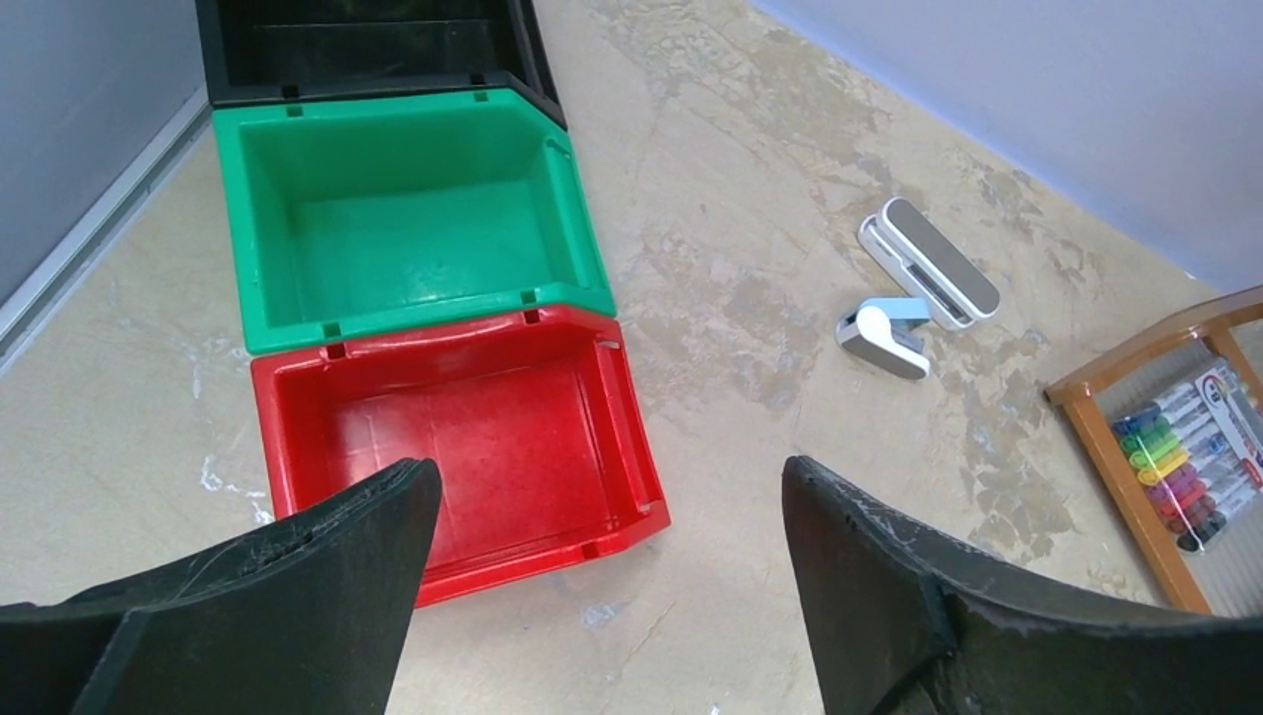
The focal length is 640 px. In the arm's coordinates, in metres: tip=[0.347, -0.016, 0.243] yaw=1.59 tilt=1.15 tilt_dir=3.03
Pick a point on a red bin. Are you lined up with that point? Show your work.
Red bin: at (462, 432)
Where the gripper would land if lowered vertically: (517, 524)
Error right in the picture ≈ -0.033 m
Error up in the picture ≈ 0.050 m
Picture right, in the arm's axes = (cos(yaw), sin(yaw)) = (cos(1.59), sin(1.59)) = (-0.019, 1.000)
Picture up, in the arm's axes = (-sin(yaw), cos(yaw)) = (-1.000, -0.019)
Move = error right × picture right + error up × picture up = -0.033 × (-0.019, 1.000) + 0.050 × (-1.000, -0.019) = (-0.049, -0.034) m
Goal = tip + move = (0.347, -0.016) + (-0.049, -0.034) = (0.298, -0.050) m
Distance to move = √((-0.049)² + (-0.034)²) = 0.060 m
Lined up (within 0.02 m)? 0.060 ≥ 0.02, so no
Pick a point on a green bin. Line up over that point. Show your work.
Green bin: at (402, 224)
Where the gripper would land if lowered vertically: (517, 524)
Error right in the picture ≈ -0.078 m
Error up in the picture ≈ 0.174 m
Picture right, in the arm's axes = (cos(yaw), sin(yaw)) = (cos(1.59), sin(1.59)) = (-0.019, 1.000)
Picture up, in the arm's axes = (-sin(yaw), cos(yaw)) = (-1.000, -0.019)
Move = error right × picture right + error up × picture up = -0.078 × (-0.019, 1.000) + 0.174 × (-1.000, -0.019) = (-0.173, -0.081) m
Goal = tip + move = (0.347, -0.016) + (-0.173, -0.081) = (0.174, -0.097) m
Distance to move = √((-0.173)² + (-0.081)²) = 0.191 m
Already lined up (within 0.02 m)? 0.191 ≥ 0.02, so no
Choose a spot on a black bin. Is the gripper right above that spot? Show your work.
Black bin: at (373, 45)
Where the gripper would land if lowered vertically: (517, 524)
Error right in the picture ≈ -0.108 m
Error up in the picture ≈ 0.294 m
Picture right, in the arm's axes = (cos(yaw), sin(yaw)) = (cos(1.59), sin(1.59)) = (-0.019, 1.000)
Picture up, in the arm's axes = (-sin(yaw), cos(yaw)) = (-1.000, -0.019)
Move = error right × picture right + error up × picture up = -0.108 × (-0.019, 1.000) + 0.294 × (-1.000, -0.019) = (-0.292, -0.114) m
Goal = tip + move = (0.347, -0.016) + (-0.292, -0.114) = (0.055, -0.130) m
Distance to move = √((-0.292)² + (-0.114)²) = 0.313 m
Lined up (within 0.02 m)? 0.313 ≥ 0.02, so no
